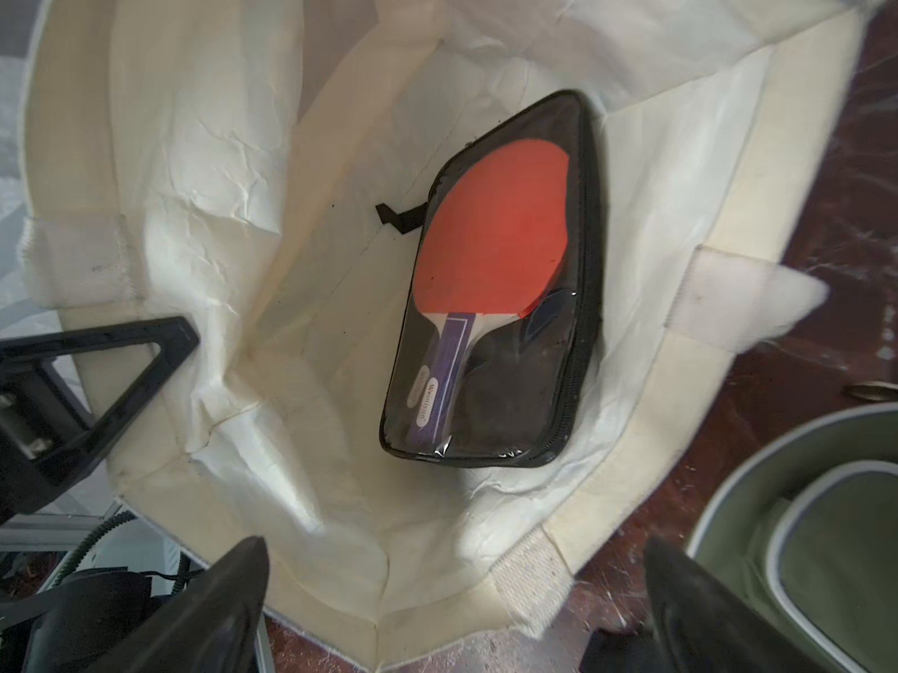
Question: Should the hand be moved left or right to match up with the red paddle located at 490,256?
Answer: right

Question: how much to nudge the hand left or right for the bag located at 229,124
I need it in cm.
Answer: 10.7 cm left

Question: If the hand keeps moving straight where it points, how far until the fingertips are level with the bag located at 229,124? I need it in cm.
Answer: ~13.8 cm

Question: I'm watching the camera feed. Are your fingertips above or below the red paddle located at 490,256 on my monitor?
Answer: below

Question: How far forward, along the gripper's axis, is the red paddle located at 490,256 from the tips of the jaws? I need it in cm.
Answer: ~20.8 cm

